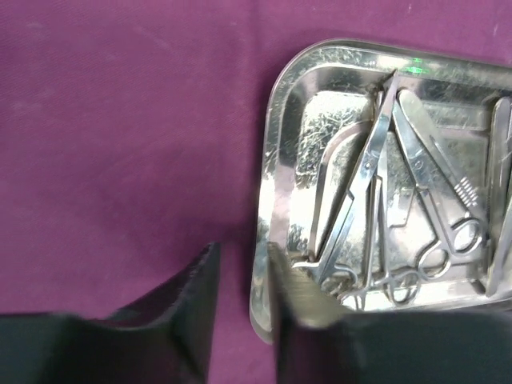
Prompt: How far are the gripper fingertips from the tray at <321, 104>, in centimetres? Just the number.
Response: 7.7

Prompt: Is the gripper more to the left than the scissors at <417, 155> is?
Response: Yes.

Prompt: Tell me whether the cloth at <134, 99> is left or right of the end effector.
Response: left

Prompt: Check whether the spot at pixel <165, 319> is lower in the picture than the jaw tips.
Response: Yes.

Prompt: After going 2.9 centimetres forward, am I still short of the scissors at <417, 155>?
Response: Yes.

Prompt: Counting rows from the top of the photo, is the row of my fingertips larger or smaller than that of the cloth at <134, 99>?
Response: Larger.

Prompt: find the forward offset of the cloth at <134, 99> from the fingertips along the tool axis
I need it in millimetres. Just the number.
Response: 32

